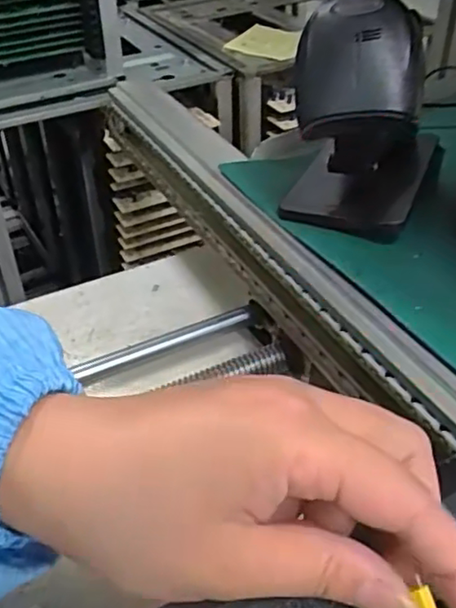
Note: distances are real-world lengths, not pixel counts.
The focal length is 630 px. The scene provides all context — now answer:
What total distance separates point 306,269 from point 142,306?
0.216 metres

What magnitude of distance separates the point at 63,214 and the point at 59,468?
1.350m

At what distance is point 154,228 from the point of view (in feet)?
2.554

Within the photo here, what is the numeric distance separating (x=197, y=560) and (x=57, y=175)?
129.0 centimetres

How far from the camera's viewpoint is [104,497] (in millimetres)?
195

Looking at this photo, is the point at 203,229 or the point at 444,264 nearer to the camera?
the point at 444,264

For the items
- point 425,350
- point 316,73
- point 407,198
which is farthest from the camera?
point 407,198

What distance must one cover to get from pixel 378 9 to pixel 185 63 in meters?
0.472

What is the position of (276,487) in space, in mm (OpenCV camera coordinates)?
(14, 54, 189)

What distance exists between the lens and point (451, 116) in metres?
0.508

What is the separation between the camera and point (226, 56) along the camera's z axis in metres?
0.786

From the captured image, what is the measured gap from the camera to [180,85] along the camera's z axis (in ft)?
2.432

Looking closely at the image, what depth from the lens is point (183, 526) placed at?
0.189 meters

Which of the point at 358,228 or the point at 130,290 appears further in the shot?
the point at 130,290

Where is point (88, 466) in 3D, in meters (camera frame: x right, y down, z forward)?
(-0.044, 0.051, 0.197)

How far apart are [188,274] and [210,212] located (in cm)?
10.9

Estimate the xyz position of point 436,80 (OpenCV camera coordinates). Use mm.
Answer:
(187, -201, 560)

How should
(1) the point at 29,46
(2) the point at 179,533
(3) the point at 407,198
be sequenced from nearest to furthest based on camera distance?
(2) the point at 179,533, (3) the point at 407,198, (1) the point at 29,46

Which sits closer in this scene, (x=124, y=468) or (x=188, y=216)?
(x=124, y=468)

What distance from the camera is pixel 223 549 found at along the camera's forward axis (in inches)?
7.37

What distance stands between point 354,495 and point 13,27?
654 mm

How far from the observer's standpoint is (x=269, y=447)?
7.41 inches

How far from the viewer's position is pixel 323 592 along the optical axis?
20.3cm
